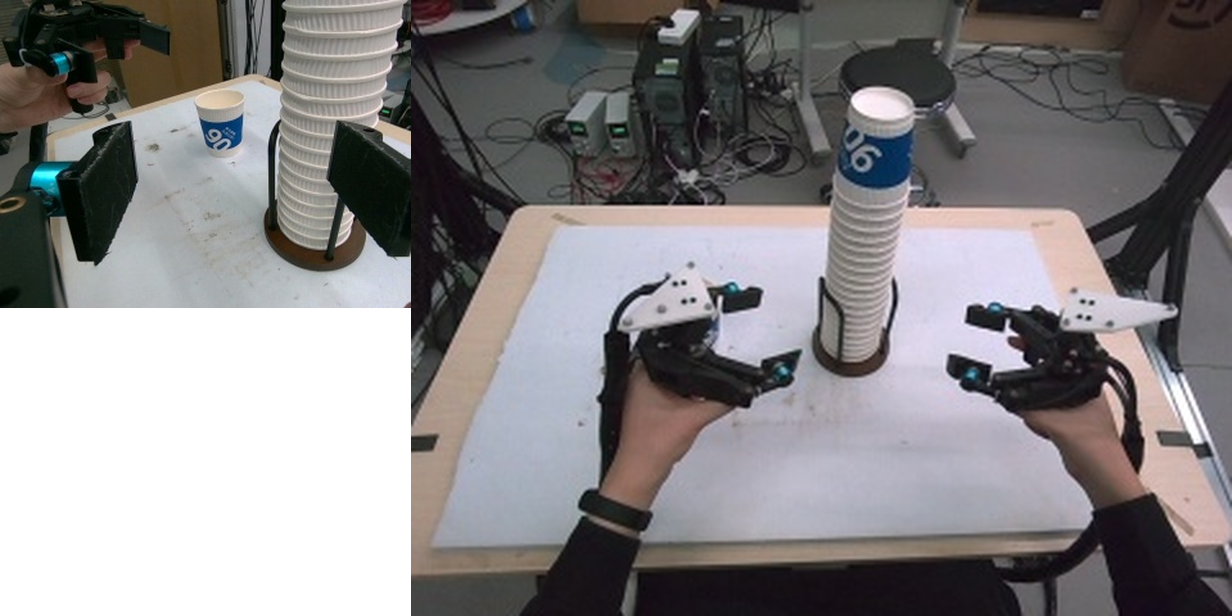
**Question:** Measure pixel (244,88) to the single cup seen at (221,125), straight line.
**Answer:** Around 333 mm.

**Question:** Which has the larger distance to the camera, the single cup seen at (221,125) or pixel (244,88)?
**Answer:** Pixel (244,88).

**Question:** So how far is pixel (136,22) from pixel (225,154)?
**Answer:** Around 245 mm.

